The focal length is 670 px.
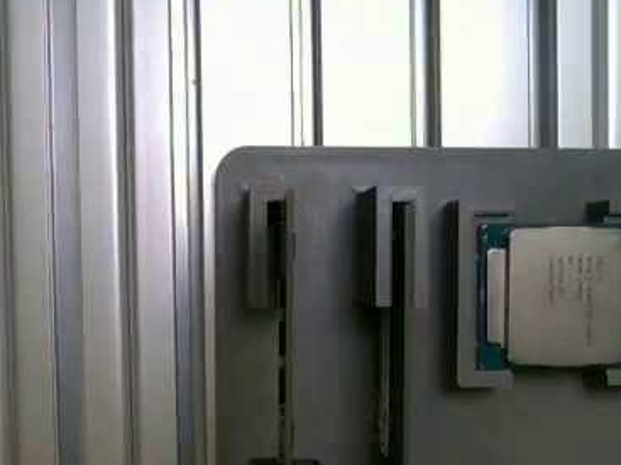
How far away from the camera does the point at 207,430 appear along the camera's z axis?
8.28 inches

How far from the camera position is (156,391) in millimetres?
211

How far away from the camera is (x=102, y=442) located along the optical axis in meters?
0.207

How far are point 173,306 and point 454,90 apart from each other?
0.117 metres

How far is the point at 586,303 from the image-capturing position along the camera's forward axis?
0.687 feet

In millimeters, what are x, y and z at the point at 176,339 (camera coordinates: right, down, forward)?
(-44, 35, 214)

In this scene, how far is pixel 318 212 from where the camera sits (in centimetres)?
21.3

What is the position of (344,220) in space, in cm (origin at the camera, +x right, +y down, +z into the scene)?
(1.0, -0.3, 21.4)

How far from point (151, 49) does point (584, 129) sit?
5.78 inches

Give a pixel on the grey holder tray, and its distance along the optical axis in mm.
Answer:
(332, 435), 209 mm

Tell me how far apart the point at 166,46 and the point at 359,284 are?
10.0 cm

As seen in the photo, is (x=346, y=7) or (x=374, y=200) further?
(x=346, y=7)

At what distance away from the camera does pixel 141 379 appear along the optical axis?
210 millimetres

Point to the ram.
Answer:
(281, 333)

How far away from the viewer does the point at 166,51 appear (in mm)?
220

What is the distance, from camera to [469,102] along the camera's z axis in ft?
0.763
